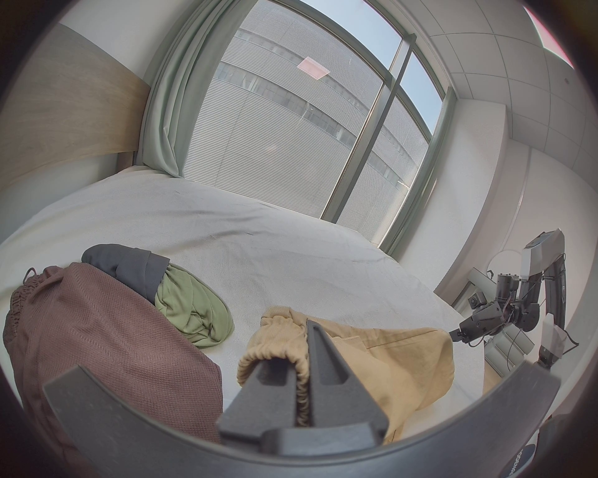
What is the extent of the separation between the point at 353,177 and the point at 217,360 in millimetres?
1531

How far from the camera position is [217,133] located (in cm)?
90.3

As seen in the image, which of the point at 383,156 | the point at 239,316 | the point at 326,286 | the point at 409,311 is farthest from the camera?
the point at 383,156

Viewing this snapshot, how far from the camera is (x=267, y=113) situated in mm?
969

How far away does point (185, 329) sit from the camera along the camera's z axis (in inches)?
6.56

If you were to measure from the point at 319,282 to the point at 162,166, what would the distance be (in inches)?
39.50

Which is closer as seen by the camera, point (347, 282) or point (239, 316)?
point (239, 316)

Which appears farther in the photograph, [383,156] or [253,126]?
[383,156]

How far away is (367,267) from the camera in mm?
766

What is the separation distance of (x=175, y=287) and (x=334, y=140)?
4.975ft

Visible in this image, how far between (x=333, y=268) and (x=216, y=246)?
400mm

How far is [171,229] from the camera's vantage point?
0.352 metres

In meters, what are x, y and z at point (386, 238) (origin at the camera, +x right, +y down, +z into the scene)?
(1.122, -0.010, 1.917)

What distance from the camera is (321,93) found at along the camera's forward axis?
1.022 m

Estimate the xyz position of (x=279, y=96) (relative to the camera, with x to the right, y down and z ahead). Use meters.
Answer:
(-0.136, -1.046, 0.933)

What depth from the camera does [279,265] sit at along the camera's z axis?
1.474ft

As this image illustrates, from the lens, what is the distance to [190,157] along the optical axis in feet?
2.932

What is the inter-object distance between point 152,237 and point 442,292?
2805mm

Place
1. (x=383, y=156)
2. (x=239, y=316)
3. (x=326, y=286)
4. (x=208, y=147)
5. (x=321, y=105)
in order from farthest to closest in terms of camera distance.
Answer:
(x=383, y=156), (x=321, y=105), (x=208, y=147), (x=326, y=286), (x=239, y=316)

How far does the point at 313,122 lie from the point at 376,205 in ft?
3.690

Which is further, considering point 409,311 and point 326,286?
point 409,311

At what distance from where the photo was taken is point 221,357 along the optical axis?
6.92 inches

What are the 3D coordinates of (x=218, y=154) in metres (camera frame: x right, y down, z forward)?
(-0.556, -0.591, 0.972)
